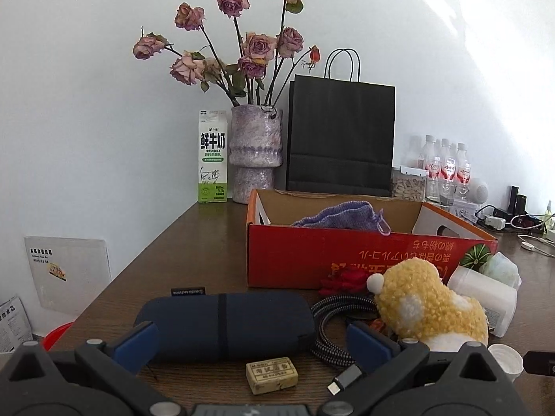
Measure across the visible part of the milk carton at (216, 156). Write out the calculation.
Real size ~ 7.0 cm
Endpoints: (198, 156), (227, 156)
Apparent size = 227 - 198 = 29 px
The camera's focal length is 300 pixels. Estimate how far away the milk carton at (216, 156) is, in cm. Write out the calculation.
Distance from the camera = focal length * real size / apparent size = 300 * 7.0 / 29 = 72.4 cm
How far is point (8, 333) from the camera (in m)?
0.930
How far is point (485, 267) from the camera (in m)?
0.274
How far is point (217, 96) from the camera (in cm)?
73.0
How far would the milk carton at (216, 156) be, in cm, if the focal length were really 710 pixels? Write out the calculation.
Distance from the camera = focal length * real size / apparent size = 710 * 7.0 / 29 = 171.4 cm
